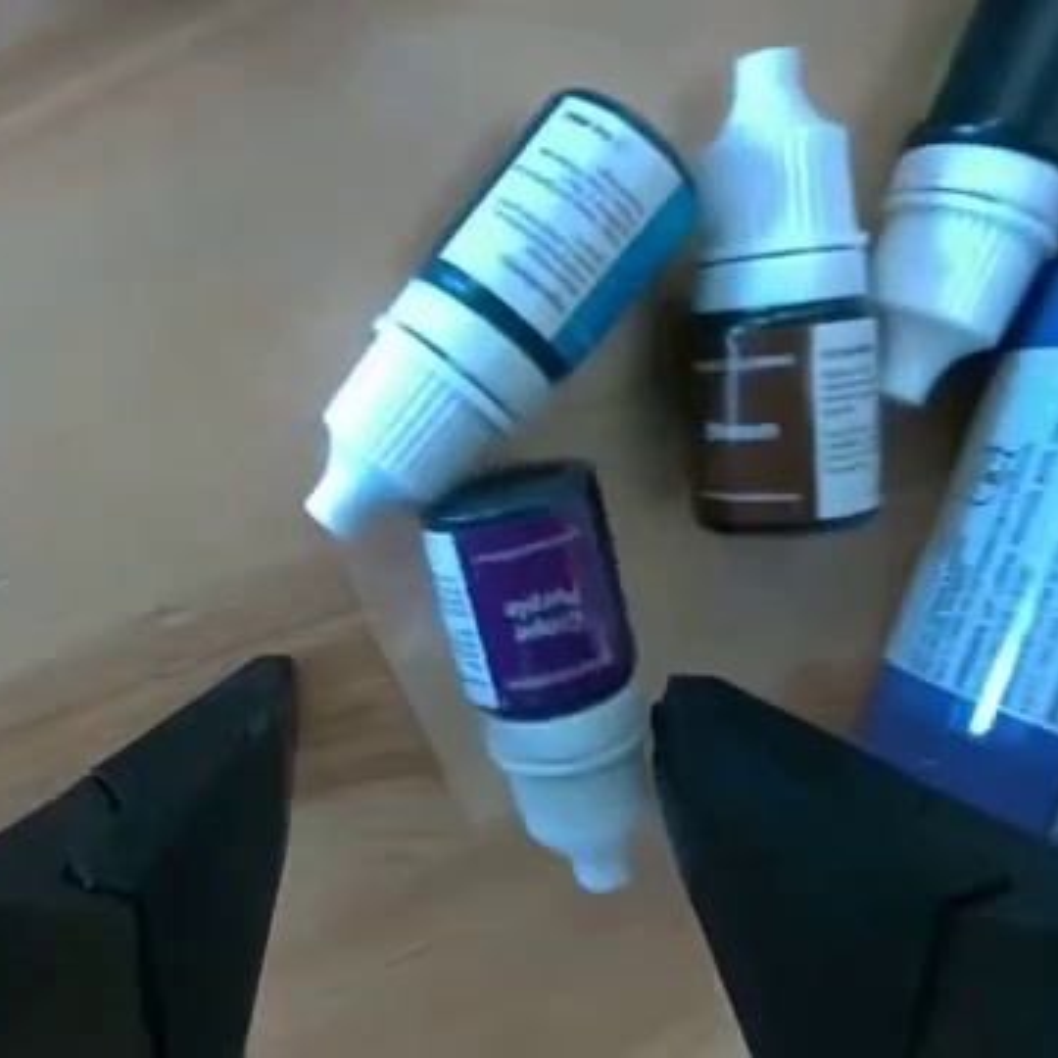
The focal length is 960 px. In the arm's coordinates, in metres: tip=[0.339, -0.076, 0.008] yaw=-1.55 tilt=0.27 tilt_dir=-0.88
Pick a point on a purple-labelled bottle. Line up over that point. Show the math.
Purple-labelled bottle: at (533, 633)
Spot straight below the gripper: (481, 704)
Gap right in the picture ≈ 0.002 m
Gap up in the picture ≈ 0.011 m
Picture right, in the arm's axes = (cos(yaw), sin(yaw)) = (cos(-1.55), sin(-1.55)) = (0.021, -1.000)
Picture up, in the arm's axes = (-sin(yaw), cos(yaw)) = (1.000, 0.021)
Move = gap right × picture right + gap up × picture up = 0.002 × (0.021, -1.000) + 0.011 × (1.000, 0.021) = (0.011, -0.002) m
Target = tip + move = (0.339, -0.076) + (0.011, -0.002) = (0.350, -0.078) m
Length of the move = √(0.011² + (-0.002)²) = 0.011 m
Already lined up (within 0.02 m)? 0.011 < 0.02, so yes
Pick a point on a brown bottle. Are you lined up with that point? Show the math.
Brown bottle: at (789, 368)
Spot straight below the gripper: (481, 704)
Gap right in the picture ≈ 0.031 m
Gap up in the picture ≈ 0.037 m
Picture right, in the arm's axes = (cos(yaw), sin(yaw)) = (cos(-1.55), sin(-1.55)) = (0.021, -1.000)
Picture up, in the arm's axes = (-sin(yaw), cos(yaw)) = (1.000, 0.021)
Move = gap right × picture right + gap up × picture up = 0.031 × (0.021, -1.000) + 0.037 × (1.000, 0.021) = (0.038, -0.030) m
Target = tip + move = (0.339, -0.076) + (0.038, -0.030) = (0.377, -0.106) m
Length of the move = √(0.038² + (-0.030)²) = 0.048 m
Lined up (within 0.02 m)? 0.048 ≥ 0.02, so no
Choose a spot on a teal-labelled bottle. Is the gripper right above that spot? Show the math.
Teal-labelled bottle: at (518, 251)
Spot straight below the gripper: (481, 704)
Gap right in the picture ≈ 0.001 m
Gap up in the picture ≈ 0.049 m
Picture right, in the arm's axes = (cos(yaw), sin(yaw)) = (cos(-1.55), sin(-1.55)) = (0.021, -1.000)
Picture up, in the arm's axes = (-sin(yaw), cos(yaw)) = (1.000, 0.021)
Move = gap right × picture right + gap up × picture up = 0.001 × (0.021, -1.000) + 0.049 × (1.000, 0.021) = (0.049, 0.000) m
Target = tip + move = (0.339, -0.076) + (0.049, 0.000) = (0.388, -0.076) m
Length of the move = √(0.049² + 0.000²) = 0.049 m
Lined up (within 0.02 m)? 0.049 ≥ 0.02, so no
